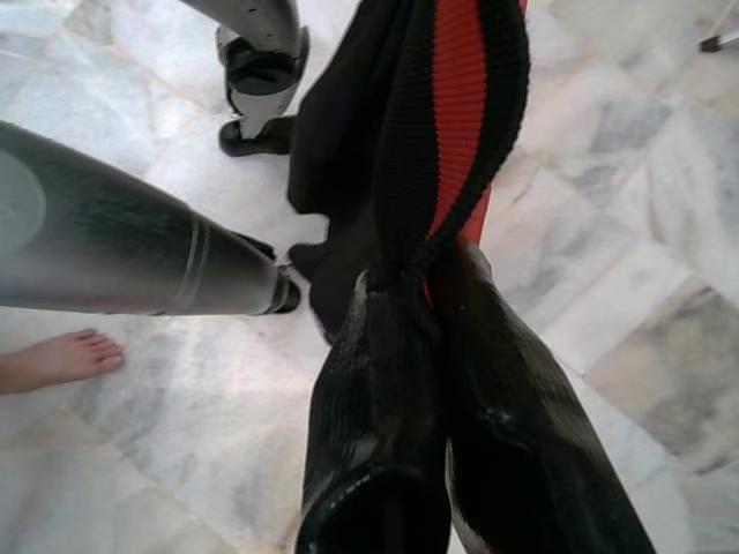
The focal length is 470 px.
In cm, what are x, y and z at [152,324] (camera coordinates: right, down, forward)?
(-40.5, 10.4, 86.9)

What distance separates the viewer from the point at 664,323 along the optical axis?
909 millimetres

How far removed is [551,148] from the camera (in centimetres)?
92.2

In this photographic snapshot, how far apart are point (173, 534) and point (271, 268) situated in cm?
65.2

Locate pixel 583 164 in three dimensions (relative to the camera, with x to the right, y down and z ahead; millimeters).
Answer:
(427, -210, 924)

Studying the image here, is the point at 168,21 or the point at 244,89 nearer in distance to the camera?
the point at 244,89

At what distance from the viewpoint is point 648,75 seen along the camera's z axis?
0.953m

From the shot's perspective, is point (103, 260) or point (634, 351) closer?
point (103, 260)

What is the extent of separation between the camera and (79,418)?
0.851 m

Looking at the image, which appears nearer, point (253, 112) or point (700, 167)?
point (253, 112)

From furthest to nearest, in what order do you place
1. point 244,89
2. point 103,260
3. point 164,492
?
point 164,492
point 244,89
point 103,260

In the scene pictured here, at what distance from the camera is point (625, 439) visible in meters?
0.885

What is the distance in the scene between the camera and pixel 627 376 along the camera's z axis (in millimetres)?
894

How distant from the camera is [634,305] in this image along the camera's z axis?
0.907 m

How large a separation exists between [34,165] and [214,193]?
2.155 ft

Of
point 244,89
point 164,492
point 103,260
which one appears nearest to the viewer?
point 103,260

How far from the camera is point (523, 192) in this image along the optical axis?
2.980ft

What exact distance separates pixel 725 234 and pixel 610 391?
40.2 centimetres

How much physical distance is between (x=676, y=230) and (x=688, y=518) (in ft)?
1.827

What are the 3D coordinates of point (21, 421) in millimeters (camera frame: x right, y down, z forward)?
(-640, 281, 851)

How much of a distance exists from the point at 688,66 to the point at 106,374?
130.9 cm

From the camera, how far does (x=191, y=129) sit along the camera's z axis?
863 millimetres

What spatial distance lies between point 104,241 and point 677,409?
3.370ft
